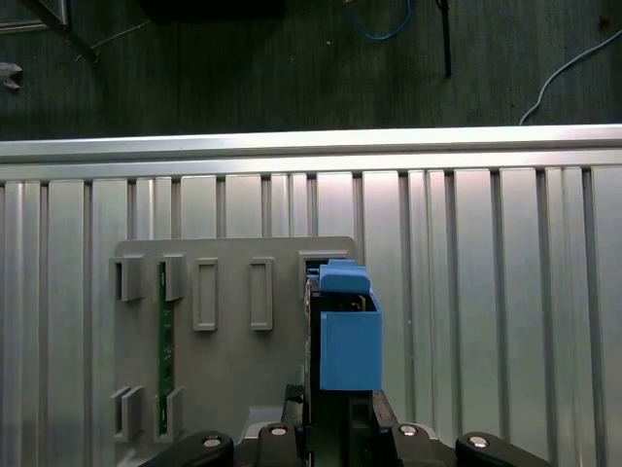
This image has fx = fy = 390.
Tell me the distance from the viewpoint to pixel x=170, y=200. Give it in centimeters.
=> About 33.6 centimeters.
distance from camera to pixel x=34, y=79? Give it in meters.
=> Its depth is about 1.211 meters.
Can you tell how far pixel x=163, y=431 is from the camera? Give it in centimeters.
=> 30.2 centimeters or so.
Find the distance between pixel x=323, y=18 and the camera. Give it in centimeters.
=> 120.9 centimeters.
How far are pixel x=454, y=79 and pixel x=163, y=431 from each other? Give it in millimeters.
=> Looks like 1239 millimeters.
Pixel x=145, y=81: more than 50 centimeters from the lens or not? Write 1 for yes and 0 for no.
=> 1
